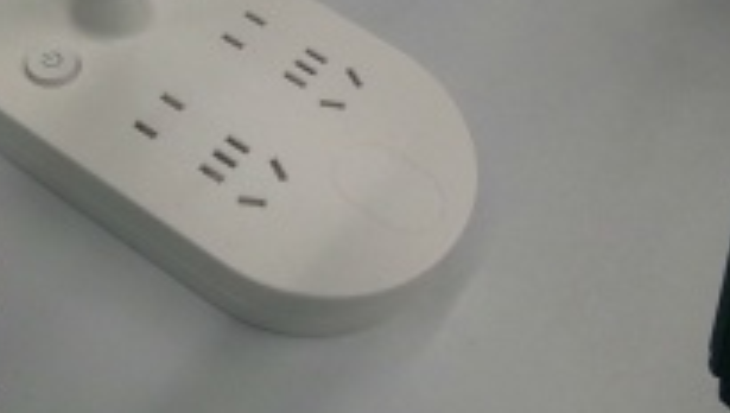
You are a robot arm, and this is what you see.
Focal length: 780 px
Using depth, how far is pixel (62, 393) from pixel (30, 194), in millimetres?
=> Just about 65 millimetres.
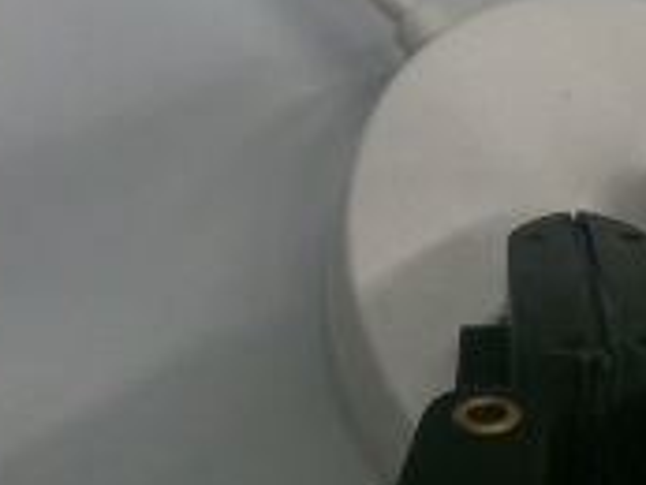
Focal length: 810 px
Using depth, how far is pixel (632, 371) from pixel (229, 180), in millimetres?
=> Just about 92 millimetres.
